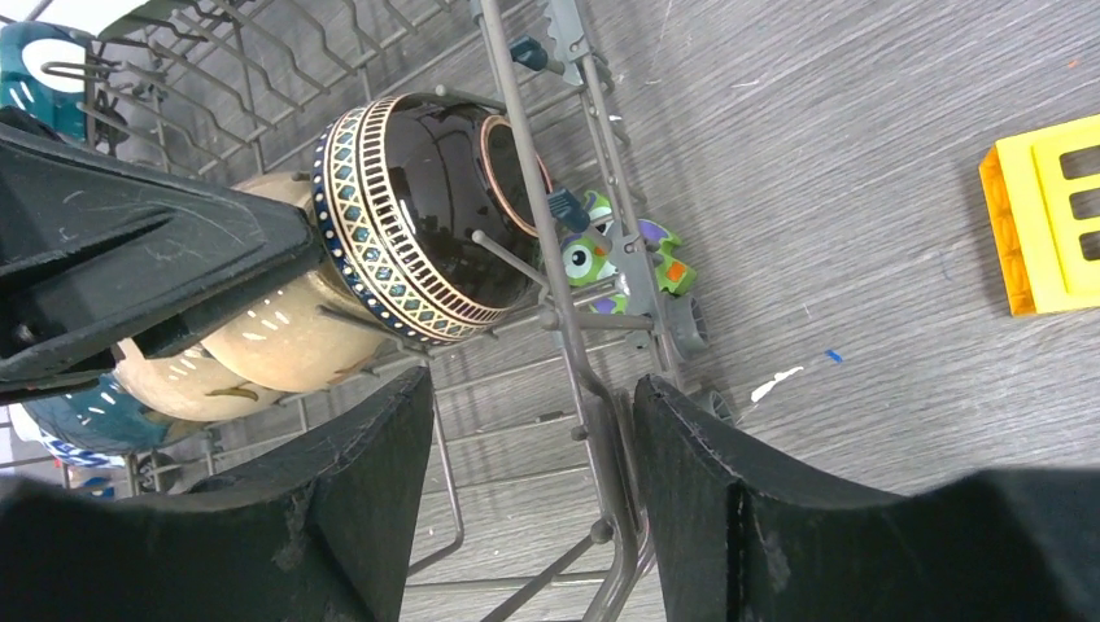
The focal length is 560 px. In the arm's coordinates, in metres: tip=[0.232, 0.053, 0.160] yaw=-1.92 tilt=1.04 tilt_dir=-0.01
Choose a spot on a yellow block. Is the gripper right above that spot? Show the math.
Yellow block: at (1052, 279)
Spot straight below the gripper: (685, 373)
Offset right in the image ≈ 0.137 m
Offset up in the image ≈ 0.034 m
Image right, in the arm's axes = (cos(yaw), sin(yaw)) = (cos(-1.92), sin(-1.92)) = (-0.342, -0.940)
Image up, in the arm's axes = (-sin(yaw), cos(yaw)) = (0.940, -0.342)
Move = offset right · image right + offset up · image up = 0.137 · (-0.342, -0.940) + 0.034 · (0.940, -0.342) = (-0.015, -0.140) m
Target = tip + move = (0.232, 0.053) + (-0.015, -0.140) = (0.217, -0.087) m
Length of the move = √((-0.015)² + (-0.140)²) = 0.141 m
Lined up (within 0.02 m)? 0.141 ≥ 0.02, so no
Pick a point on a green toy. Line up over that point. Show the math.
Green toy: at (589, 268)
Spot straight below the gripper: (685, 373)
Offset right in the image ≈ -0.043 m
Offset up in the image ≈ 0.054 m
Image right, in the arm's axes = (cos(yaw), sin(yaw)) = (cos(-1.92), sin(-1.92)) = (-0.342, -0.940)
Image up, in the arm's axes = (-sin(yaw), cos(yaw)) = (0.940, -0.342)
Move = offset right · image right + offset up · image up = -0.043 · (-0.342, -0.940) + 0.054 · (0.940, -0.342) = (0.065, 0.022) m
Target = tip + move = (0.232, 0.053) + (0.065, 0.022) = (0.297, 0.075) m
Length of the move = √(0.065² + 0.022²) = 0.069 m
Lined up to begin with (within 0.02 m)? 0.069 ≥ 0.02, so no
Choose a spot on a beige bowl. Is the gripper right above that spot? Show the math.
Beige bowl: at (184, 385)
Spot straight below the gripper: (685, 373)
Offset right in the image ≈ -0.239 m
Offset up in the image ≈ -0.006 m
Image right, in the arm's axes = (cos(yaw), sin(yaw)) = (cos(-1.92), sin(-1.92)) = (-0.342, -0.940)
Image up, in the arm's axes = (-sin(yaw), cos(yaw)) = (0.940, -0.342)
Move = offset right · image right + offset up · image up = -0.239 · (-0.342, -0.940) + (-0.006) · (0.940, -0.342) = (0.076, 0.227) m
Target = tip + move = (0.232, 0.053) + (0.076, 0.227) = (0.308, 0.280) m
Length of the move = √(0.076² + 0.227²) = 0.239 m
Lined up (within 0.02 m)? 0.239 ≥ 0.02, so no
